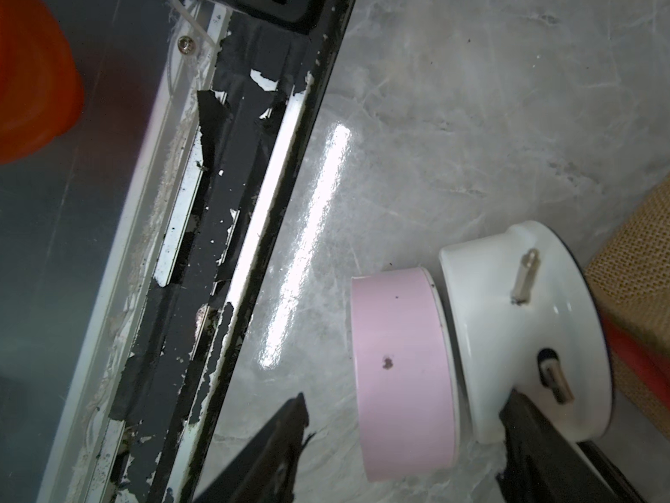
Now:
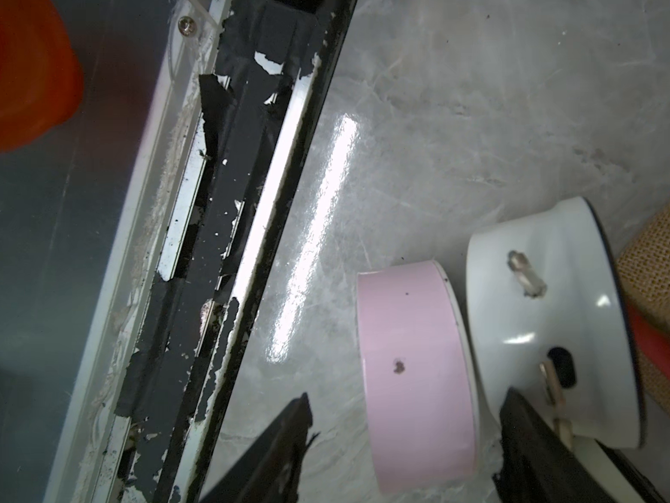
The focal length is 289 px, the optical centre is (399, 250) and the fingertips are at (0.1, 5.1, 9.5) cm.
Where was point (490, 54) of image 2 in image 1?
[471, 75]
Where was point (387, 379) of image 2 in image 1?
[377, 374]
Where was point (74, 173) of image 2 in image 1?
[73, 183]
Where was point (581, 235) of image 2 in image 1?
[552, 252]
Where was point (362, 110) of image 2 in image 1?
[352, 125]
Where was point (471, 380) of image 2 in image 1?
[453, 377]
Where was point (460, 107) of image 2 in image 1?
[444, 123]
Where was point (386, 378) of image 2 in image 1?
[376, 373]
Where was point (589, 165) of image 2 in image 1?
[563, 177]
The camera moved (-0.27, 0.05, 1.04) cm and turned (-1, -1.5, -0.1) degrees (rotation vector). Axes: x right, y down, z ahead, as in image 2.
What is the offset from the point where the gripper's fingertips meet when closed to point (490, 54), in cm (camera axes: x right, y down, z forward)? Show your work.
Same point in image 1: (471, 75)
Lens distortion: small
Corrected for the turn = (471, 75) rotated by (1, 1.5, 0.1) degrees = (480, 67)
Shift in y = 67 − 54 = 13 px
Pixels from centre = 67 − 250 = -183 px
Depth = (focal length × move down − pixels from centre × move ahead) ÷ shift = (289 × 0.05 − (-183) × 1.04) ÷ 13 = (14.45 − (-190.32)) ÷ 13 = 204.77 ÷ 13 = 15.8 cm
Right of the camera ≈ 5.0 cm
Down from the camera ≈ -10.0 cm
From the fingertips = (right, down, depth) − fingertips = (5.0, -10.0, 15.8) − (0.1, 5.1, 9.5) = (4.9, -15.1, 6.3) cm
Would closing now pinch that exact spot? no
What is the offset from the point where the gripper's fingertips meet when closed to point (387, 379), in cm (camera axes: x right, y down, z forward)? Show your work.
Same point in image 1: (377, 374)
Lens distortion: small
Corrected for the turn = (377, 374) rotated by (1, 1.5, 0.1) degrees = (385, 368)
Shift in y = 368 − 379 = -11 px
Pixels from centre = 368 − 250 = 118 px
Depth = (focal length × move down − pixels from centre × move ahead) ÷ shift = (289 × 0.05 − 118 × 1.04) ÷ (-11) = (14.45 − 122.72) ÷ (-11) = -108.27 ÷ (-11) = 9.8 cm
Right of the camera ≈ -0.4 cm
Down from the camera ≈ 4.1 cm
From the fingertips = (right, down, depth) − fingertips = (-0.4, 4.1, 9.8) − (0.1, 5.1, 9.5) = (-0.5, -1.0, 0.3) cm
Would closing now pinch that exact spot? maybe
